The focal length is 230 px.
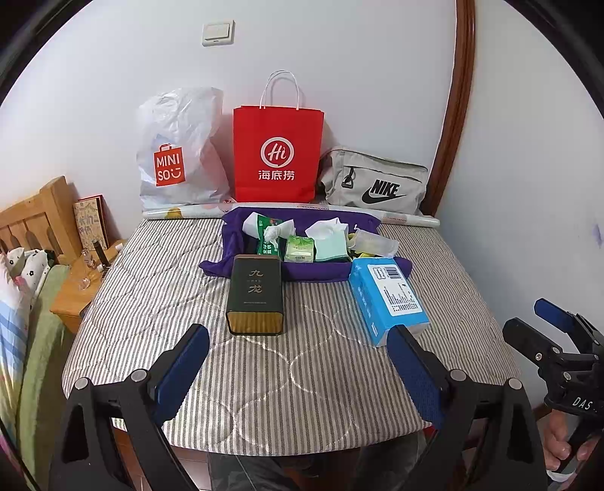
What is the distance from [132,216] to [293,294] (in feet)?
2.35

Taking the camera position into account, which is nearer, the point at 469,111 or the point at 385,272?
the point at 385,272

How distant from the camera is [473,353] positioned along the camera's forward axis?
33.0 cm

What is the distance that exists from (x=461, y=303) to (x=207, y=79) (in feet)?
2.89

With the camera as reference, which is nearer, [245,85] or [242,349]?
[242,349]

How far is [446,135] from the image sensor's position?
2.049 feet

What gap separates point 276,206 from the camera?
22.37 inches

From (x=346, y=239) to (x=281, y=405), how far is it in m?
0.34

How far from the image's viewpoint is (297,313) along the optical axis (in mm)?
383

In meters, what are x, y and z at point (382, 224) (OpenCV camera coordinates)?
(0.247, -0.110, 0.639)

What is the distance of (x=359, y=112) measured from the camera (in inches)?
23.43

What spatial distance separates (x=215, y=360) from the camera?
11.78 inches

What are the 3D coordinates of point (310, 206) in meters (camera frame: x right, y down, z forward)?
(0.033, -0.144, 0.587)

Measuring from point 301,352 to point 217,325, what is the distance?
13.9 centimetres

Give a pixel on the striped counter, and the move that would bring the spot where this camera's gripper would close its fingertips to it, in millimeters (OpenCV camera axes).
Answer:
[264,400], offset (-44, 148, 135)

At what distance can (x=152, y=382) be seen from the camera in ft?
0.21

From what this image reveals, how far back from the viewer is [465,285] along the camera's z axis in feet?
1.58

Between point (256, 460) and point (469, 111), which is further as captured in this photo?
point (469, 111)
